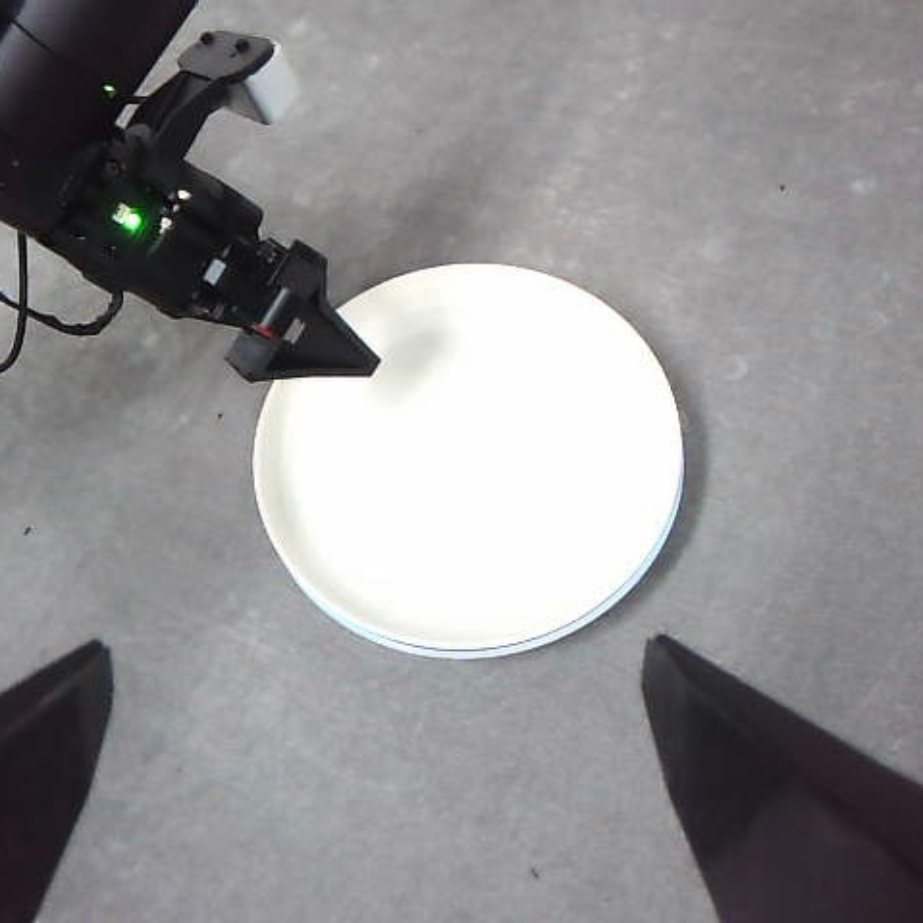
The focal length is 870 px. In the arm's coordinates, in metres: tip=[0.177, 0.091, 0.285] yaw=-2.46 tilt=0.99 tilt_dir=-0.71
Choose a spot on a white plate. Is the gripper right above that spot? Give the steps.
White plate: at (467, 500)
Where the gripper would land: (553, 910)
Offset right in the image ≈ -0.022 m
Offset up in the image ≈ 0.180 m
Image right, in the arm's axes = (cos(yaw), sin(yaw)) = (cos(-2.46), sin(-2.46)) = (-0.777, -0.630)
Image up, in the arm's axes = (-sin(yaw), cos(yaw)) = (0.630, -0.777)
Move = offset right × image right + offset up × image up = -0.022 × (-0.777, -0.630) + 0.180 × (0.630, -0.777) = (0.130, -0.126) m
New position = tip + move = (0.177, 0.091) + (0.130, -0.126) = (0.307, -0.035) m
Distance to move = √(0.130² + (-0.126)²) = 0.181 m
Lined up (within 0.02 m)? 0.181 ≥ 0.02, so no
